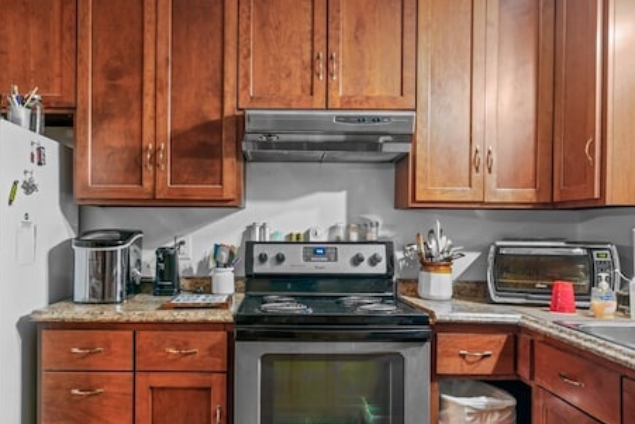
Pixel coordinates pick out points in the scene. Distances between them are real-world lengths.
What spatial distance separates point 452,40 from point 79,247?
6.19 ft

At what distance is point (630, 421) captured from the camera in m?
1.41

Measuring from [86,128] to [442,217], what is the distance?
1.78 meters

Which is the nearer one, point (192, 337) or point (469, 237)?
point (192, 337)

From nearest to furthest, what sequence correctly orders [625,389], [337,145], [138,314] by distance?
[625,389] → [138,314] → [337,145]

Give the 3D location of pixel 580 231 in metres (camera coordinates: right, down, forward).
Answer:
(1.35, 0.10, 2.69)

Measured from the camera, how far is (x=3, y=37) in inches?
88.6

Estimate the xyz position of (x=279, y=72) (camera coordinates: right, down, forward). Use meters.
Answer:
(-0.17, -0.63, 2.32)

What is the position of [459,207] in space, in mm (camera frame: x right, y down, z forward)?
(665, -17, 2435)

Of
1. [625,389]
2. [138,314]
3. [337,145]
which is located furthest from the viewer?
[337,145]

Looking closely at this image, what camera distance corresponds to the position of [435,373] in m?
2.02

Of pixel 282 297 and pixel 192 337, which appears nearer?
pixel 192 337

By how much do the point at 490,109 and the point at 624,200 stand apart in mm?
671

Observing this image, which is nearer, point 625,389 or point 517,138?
point 625,389

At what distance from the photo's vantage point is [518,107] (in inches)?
93.7

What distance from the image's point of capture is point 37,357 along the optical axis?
6.44 ft

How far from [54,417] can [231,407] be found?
68 centimetres

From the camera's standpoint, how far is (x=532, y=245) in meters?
2.37

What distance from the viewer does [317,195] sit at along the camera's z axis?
2.65 m

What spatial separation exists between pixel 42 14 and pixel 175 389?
175cm

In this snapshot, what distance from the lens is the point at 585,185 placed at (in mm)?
2125

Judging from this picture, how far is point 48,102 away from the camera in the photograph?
2247 millimetres

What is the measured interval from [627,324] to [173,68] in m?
2.08
